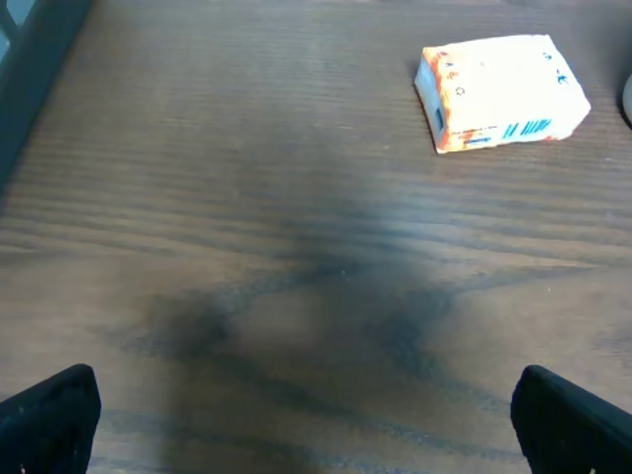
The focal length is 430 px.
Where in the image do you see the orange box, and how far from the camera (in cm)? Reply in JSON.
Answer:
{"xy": [499, 92], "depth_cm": 21.1}

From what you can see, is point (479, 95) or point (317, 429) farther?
point (479, 95)

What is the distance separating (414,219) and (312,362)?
0.09 m

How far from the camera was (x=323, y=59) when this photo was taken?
9.99 inches

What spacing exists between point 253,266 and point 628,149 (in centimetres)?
20.9

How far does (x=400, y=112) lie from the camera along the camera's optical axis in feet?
0.79

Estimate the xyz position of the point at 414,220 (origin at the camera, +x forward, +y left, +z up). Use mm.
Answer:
(213, -48, 8)

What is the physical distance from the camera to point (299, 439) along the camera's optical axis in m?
0.17

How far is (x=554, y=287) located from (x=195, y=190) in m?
0.18

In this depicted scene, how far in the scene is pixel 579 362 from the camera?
187mm

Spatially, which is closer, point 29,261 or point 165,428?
point 165,428

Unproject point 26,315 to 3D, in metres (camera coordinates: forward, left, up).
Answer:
(0.189, 0.131, -0.036)

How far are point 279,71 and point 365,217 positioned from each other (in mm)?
105

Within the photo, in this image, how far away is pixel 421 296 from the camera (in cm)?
19.7

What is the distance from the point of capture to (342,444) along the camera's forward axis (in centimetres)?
17.2

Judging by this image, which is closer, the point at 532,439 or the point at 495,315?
the point at 532,439

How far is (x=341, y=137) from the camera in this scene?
23.1 centimetres

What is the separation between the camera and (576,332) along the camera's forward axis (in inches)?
7.55
